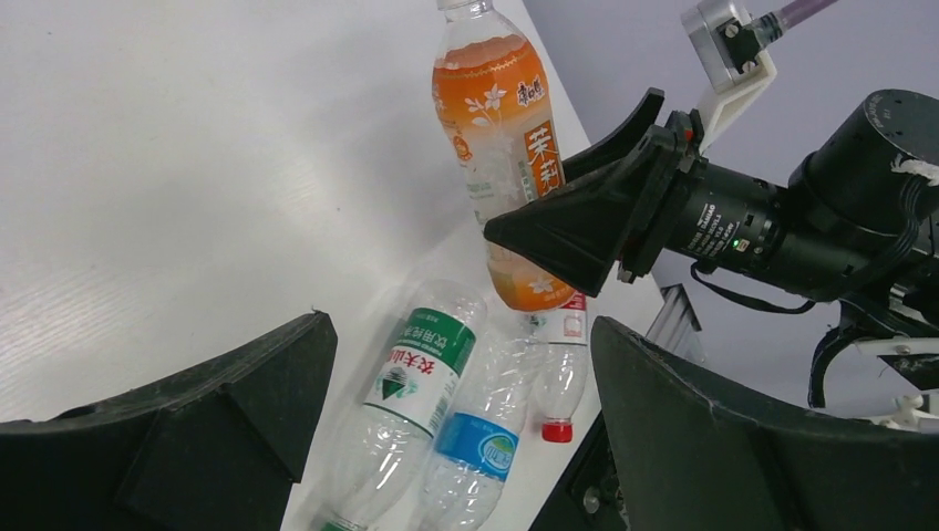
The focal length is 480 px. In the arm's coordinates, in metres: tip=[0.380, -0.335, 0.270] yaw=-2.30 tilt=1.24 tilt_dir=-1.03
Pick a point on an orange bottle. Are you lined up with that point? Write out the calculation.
Orange bottle: at (491, 80)
Spot straight below the gripper: (237, 357)
Error right in the image ~ 0.054 m
Error up in the image ~ 0.136 m
Image right, in the arm's axes = (cos(yaw), sin(yaw)) = (cos(-2.30), sin(-2.30)) = (-0.666, -0.746)
Image up, in the arm's axes = (-sin(yaw), cos(yaw)) = (0.746, -0.666)
Move = error right * image right + error up * image up = 0.054 * (-0.666, -0.746) + 0.136 * (0.746, -0.666) = (0.065, -0.131) m
New position = tip + move = (0.380, -0.335) + (0.065, -0.131) = (0.445, -0.466) m
Length of the move = sqrt(0.065**2 + (-0.131)**2) = 0.146 m
Lined up (within 0.02 m)? 0.146 >= 0.02, so no
